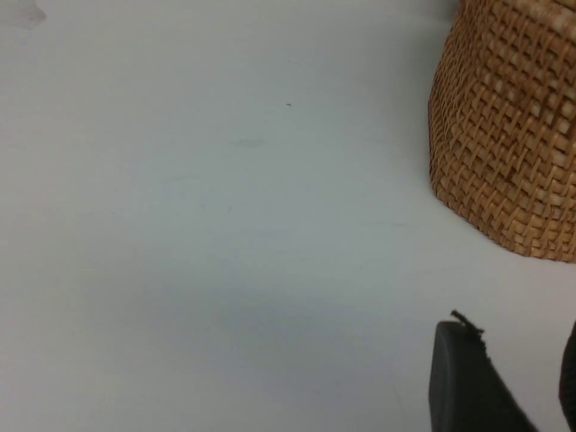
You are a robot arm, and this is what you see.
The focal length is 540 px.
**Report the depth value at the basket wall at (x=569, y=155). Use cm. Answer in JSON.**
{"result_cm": 22.6}

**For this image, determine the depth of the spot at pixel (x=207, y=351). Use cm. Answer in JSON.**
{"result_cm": 22.3}

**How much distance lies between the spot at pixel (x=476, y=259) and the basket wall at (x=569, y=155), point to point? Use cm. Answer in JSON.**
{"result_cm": 6.8}

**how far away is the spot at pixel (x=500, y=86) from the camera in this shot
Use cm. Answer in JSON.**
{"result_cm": 24.0}

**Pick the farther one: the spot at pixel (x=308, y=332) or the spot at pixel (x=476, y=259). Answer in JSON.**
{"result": "spot at pixel (x=476, y=259)"}

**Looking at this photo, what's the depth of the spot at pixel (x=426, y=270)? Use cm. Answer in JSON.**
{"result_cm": 26.0}

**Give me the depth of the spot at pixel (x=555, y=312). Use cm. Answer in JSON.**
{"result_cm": 24.7}

